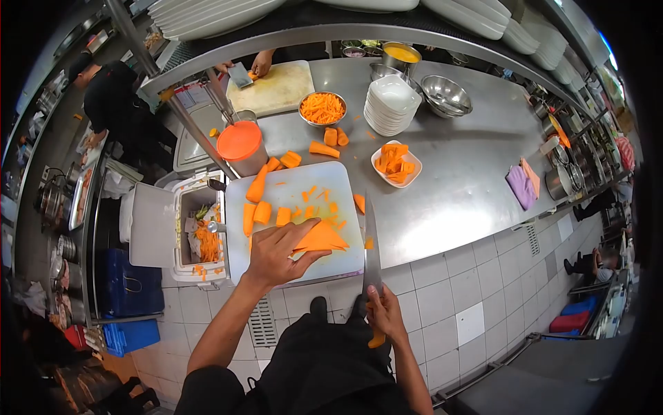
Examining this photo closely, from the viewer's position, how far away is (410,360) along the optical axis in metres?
0.341

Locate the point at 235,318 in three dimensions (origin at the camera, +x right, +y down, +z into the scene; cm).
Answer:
(-14.6, 16.9, 29.5)

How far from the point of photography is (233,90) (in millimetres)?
763

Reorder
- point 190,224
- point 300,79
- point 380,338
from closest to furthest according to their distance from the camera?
point 380,338 < point 300,79 < point 190,224

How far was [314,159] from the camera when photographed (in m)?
0.725

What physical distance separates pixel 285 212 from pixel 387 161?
1.191 feet

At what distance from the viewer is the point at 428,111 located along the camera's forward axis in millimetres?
793

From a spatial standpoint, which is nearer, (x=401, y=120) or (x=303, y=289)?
(x=401, y=120)

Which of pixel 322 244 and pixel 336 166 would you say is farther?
pixel 336 166

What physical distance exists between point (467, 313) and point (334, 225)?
4.936ft

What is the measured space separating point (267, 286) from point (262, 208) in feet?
1.046

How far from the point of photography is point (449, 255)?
4.617ft

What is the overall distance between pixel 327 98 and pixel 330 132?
131mm

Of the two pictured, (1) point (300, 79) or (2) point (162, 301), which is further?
(2) point (162, 301)

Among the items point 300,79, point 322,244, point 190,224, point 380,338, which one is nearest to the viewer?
point 322,244

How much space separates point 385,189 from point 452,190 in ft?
0.875

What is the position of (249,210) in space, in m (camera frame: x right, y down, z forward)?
(-0.218, -0.012, 0.588)

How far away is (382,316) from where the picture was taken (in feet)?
1.267

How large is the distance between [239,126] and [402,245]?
24.01 inches

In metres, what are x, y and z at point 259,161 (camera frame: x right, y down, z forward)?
(-0.203, -0.166, 0.617)

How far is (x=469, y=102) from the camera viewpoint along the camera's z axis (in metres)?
0.681

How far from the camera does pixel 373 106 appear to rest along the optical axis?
24.22 inches

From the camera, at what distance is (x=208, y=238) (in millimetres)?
913
